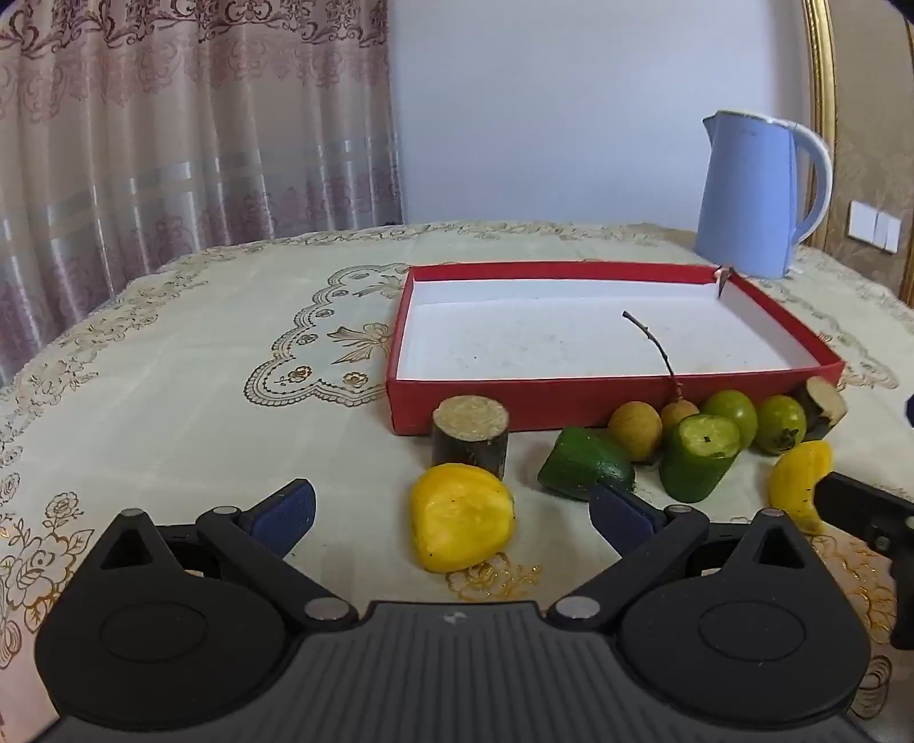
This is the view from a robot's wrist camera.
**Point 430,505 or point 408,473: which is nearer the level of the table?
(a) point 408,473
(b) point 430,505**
(a) point 408,473

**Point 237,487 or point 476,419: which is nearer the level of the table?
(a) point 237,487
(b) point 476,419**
(a) point 237,487

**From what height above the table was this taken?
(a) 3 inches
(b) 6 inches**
(b) 6 inches

